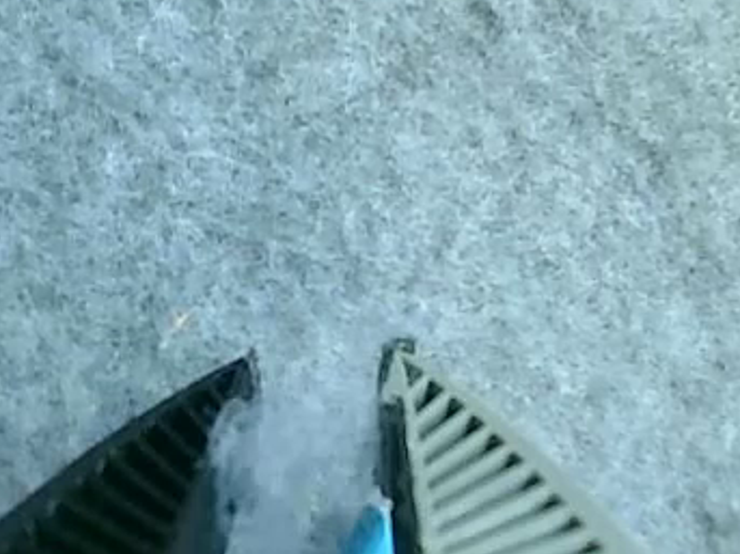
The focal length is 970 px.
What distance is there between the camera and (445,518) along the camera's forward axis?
9.9cm

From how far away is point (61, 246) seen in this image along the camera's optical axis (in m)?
0.134

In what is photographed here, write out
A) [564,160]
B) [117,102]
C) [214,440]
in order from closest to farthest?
[214,440]
[117,102]
[564,160]

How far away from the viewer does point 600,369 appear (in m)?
0.162

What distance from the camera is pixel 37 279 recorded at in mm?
132

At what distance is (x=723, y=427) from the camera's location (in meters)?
0.169

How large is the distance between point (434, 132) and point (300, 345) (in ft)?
0.129

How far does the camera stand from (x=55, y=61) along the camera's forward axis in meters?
0.134

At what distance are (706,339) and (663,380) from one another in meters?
0.011

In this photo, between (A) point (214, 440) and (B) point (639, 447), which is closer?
(A) point (214, 440)

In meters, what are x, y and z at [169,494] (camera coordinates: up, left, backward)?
(-0.024, 0.022, -0.105)

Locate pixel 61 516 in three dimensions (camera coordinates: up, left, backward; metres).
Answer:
(-0.024, 0.031, -0.096)

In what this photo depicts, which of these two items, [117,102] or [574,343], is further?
[574,343]

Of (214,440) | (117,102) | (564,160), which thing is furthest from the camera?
(564,160)

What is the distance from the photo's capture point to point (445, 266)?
15.3 centimetres

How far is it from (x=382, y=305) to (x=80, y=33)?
0.196 ft

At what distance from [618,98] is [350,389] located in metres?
0.066

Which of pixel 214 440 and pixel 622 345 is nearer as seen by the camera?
pixel 214 440

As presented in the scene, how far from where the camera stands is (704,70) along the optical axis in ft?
0.554

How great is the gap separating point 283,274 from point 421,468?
1.82 inches

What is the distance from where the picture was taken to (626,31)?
6.46 inches

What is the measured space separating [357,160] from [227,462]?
5.3 centimetres

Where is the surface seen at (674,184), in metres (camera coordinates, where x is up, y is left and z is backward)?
(0.016, -0.050, -0.167)
